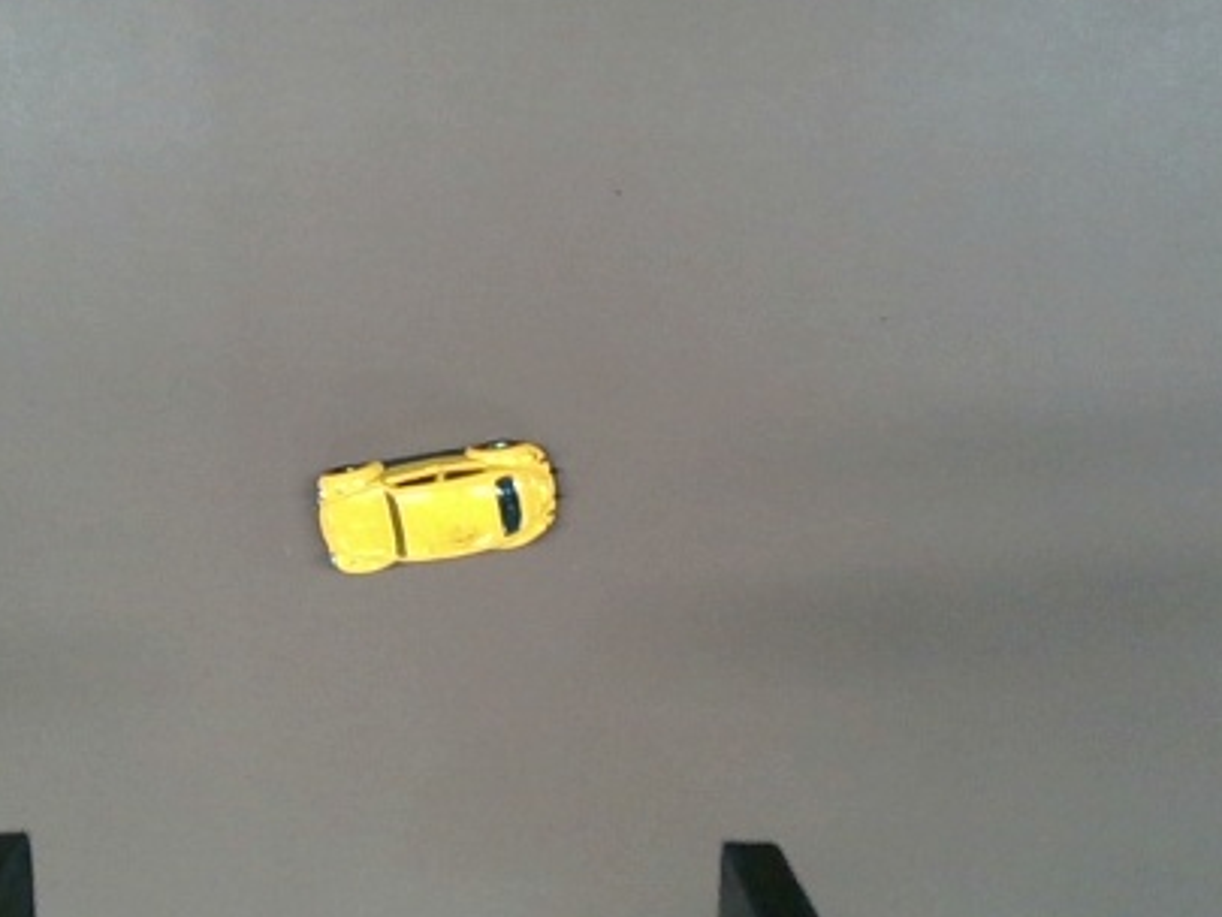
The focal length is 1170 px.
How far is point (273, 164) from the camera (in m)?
0.50
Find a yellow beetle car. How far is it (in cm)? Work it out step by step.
Pixel: (472, 499)
Opposite edges: (320, 525), (555, 486)
Span in pixels = sqrt((555 - 320)^2 + (525 - 486)^2) = 238 px
Actual span: about 10.4 cm
Distance from the camera = focal length * actual span / span in pixels = 1170 * 10.4 / 238 = 51.1 cm
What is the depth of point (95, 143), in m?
0.51
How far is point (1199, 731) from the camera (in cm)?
54.0
